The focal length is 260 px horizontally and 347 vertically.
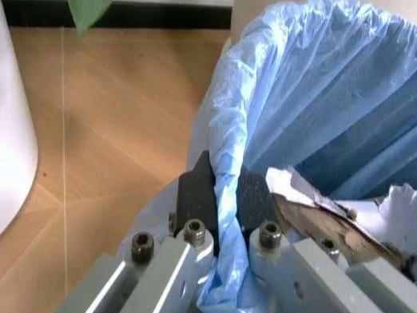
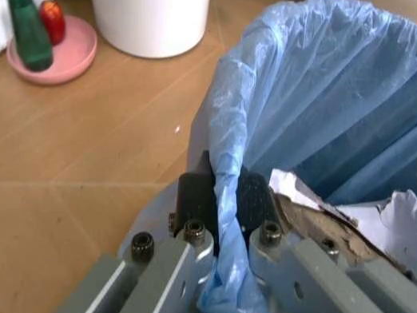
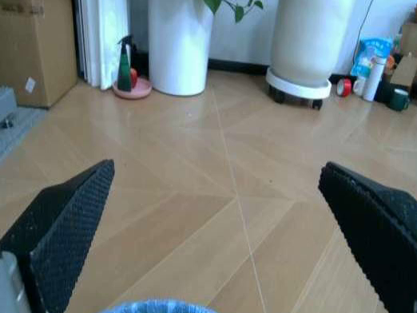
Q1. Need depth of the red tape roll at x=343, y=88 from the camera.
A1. 72.0 inches

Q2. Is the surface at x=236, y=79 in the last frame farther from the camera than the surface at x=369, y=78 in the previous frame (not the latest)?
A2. Yes

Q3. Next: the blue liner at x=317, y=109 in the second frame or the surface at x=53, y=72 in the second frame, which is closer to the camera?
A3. The blue liner at x=317, y=109 in the second frame

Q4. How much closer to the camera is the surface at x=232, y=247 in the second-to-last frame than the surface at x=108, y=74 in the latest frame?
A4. 50.1 inches

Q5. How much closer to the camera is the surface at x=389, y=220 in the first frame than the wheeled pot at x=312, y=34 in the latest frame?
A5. 46.8 inches

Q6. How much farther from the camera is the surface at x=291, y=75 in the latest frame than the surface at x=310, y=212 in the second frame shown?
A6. 51.4 inches

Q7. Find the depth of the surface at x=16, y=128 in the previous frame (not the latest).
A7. 21.1 inches

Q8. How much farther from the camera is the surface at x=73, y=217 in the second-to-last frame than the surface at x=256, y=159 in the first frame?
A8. 9.7 inches

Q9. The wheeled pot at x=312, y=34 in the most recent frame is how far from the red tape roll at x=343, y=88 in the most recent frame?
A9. 23.2 inches

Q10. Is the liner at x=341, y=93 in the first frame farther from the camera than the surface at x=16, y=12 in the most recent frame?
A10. No

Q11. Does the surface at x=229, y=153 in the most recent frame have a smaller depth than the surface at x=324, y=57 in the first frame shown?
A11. No

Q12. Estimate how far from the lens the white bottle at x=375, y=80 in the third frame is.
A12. 71.4 inches

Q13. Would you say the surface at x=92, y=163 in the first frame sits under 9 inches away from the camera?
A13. No

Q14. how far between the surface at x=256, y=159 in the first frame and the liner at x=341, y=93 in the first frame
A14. 2.8 inches

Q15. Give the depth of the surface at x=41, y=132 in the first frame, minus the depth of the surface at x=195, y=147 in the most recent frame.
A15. -21.3 inches

